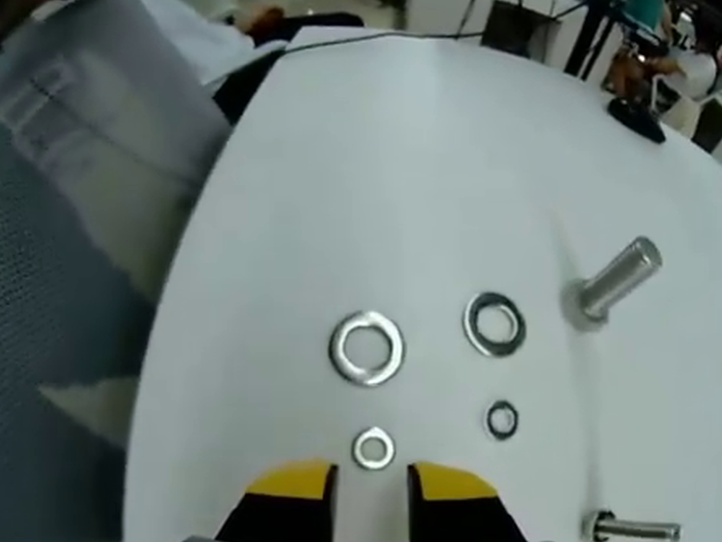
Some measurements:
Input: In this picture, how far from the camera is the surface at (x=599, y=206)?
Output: 225 mm or so.
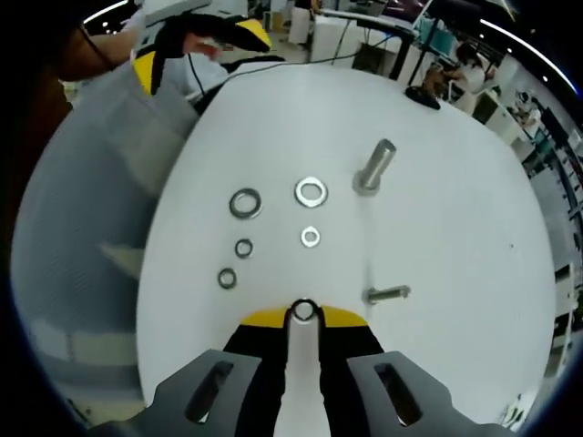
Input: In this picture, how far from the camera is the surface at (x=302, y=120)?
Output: 252 mm or so.
